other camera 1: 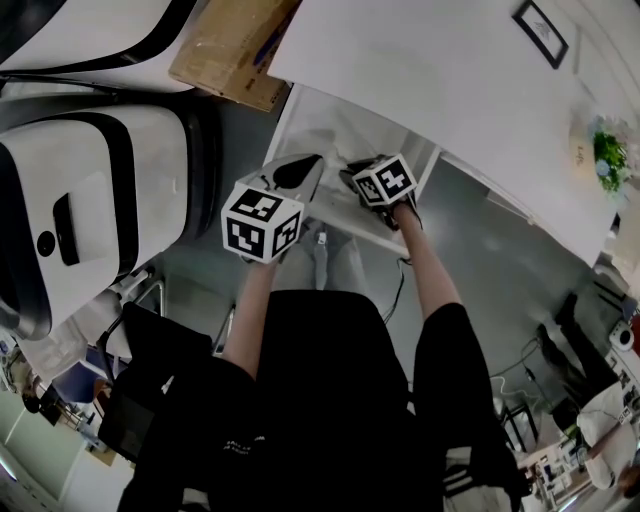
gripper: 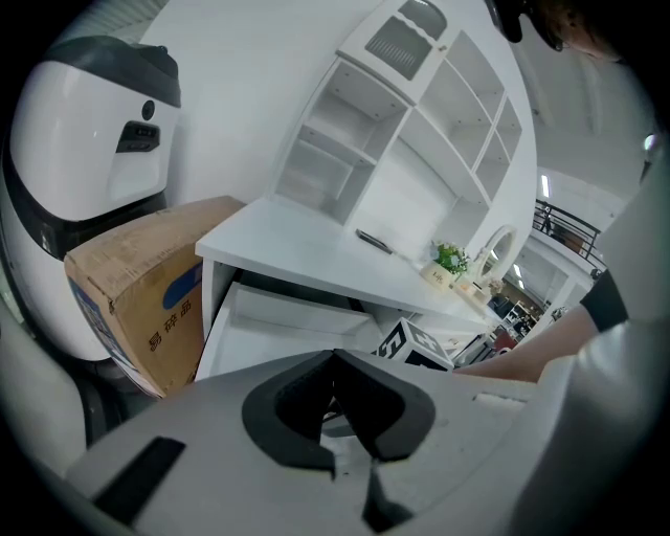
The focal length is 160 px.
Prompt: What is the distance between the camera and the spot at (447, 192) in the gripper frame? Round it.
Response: Close to 80 cm.

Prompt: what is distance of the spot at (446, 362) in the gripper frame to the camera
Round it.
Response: 13 cm, roughly.

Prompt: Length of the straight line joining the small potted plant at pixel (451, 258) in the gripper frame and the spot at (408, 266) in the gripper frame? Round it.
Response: They're about 17 cm apart.

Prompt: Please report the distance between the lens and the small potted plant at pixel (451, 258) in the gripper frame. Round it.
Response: Around 48 cm.

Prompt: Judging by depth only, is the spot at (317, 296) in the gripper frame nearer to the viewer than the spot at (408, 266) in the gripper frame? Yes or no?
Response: Yes.

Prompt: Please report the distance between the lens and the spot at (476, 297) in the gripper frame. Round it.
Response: 129 cm, roughly.

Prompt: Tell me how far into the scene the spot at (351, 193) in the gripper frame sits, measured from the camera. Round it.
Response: I'd say 57 cm.

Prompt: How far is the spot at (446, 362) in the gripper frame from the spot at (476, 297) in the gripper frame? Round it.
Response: Close to 179 cm.

